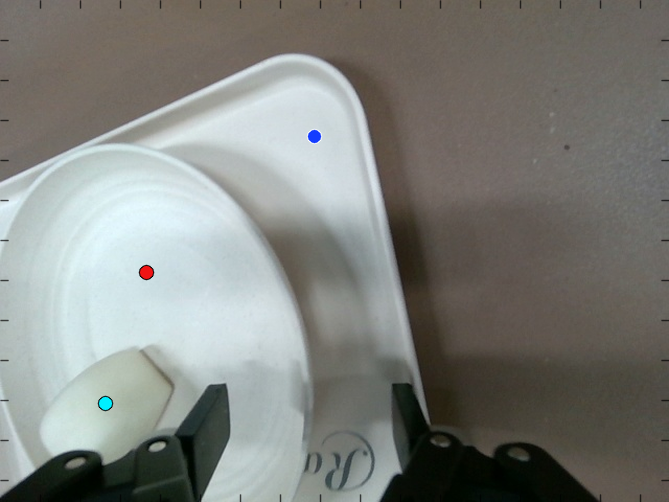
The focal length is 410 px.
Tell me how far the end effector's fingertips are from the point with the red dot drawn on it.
The gap from the gripper tips to the point with the red dot drawn on it is around 4.0 inches.
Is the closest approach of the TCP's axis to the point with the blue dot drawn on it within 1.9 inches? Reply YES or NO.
NO.
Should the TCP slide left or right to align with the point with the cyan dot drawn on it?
Relative to the end effector, the point with the cyan dot drawn on it falls on the left.
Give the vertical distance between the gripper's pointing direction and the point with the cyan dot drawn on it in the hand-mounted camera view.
The up/down offset of the point with the cyan dot drawn on it from the tool axis, in the end effector's frame, is 0.3 inches down.
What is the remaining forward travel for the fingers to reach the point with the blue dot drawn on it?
Along where the gripper points, the separation between its tips and the point with the blue dot drawn on it is 0.4 inches.
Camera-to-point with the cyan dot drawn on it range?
The point with the cyan dot drawn on it lies at roughly 6.9 inches from the camera.
